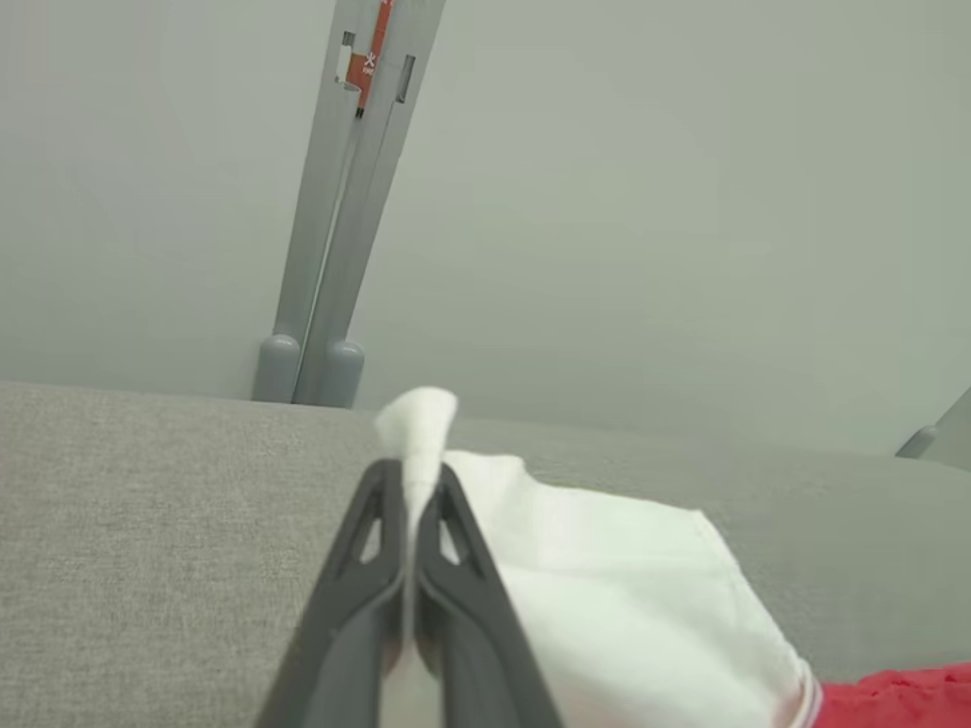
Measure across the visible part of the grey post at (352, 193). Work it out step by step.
Physical span ≈ 7.3 cm
Edge pixels: (300, 182), (384, 201)
Span in the image = √((384 − 300)² + (201 − 182)²) = 86 px
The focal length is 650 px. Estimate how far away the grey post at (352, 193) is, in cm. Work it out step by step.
Depth = focal length × physical span / span in the image = 650 × 7.3 / 86 = 55.2 cm
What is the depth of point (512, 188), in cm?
58.2
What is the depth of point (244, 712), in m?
0.20
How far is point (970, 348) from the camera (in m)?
0.88
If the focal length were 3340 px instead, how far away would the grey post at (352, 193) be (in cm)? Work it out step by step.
Depth = focal length × physical span / span in the image = 3340 × 7.3 / 86 = 283.5 cm
